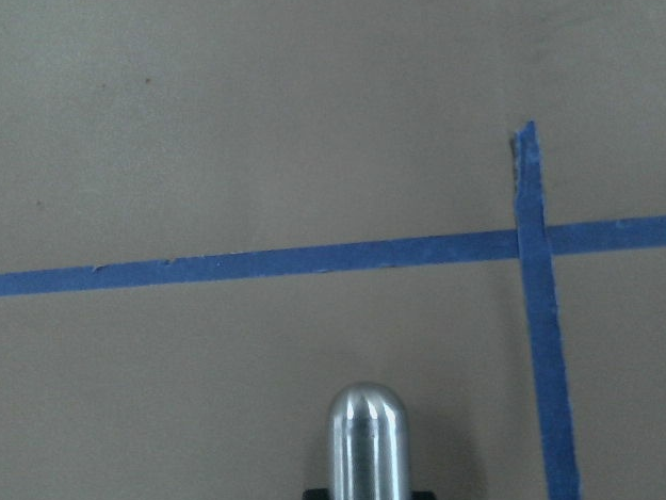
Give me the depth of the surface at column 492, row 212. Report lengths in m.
I'd say 0.167 m.

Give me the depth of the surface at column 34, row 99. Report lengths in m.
I'd say 0.220 m.

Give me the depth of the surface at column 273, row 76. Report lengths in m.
I'd say 0.193 m.

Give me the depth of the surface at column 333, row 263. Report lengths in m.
I'd say 0.177 m.

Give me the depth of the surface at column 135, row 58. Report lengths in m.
I'd say 0.210 m.

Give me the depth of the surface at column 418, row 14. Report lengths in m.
I'd say 0.182 m.

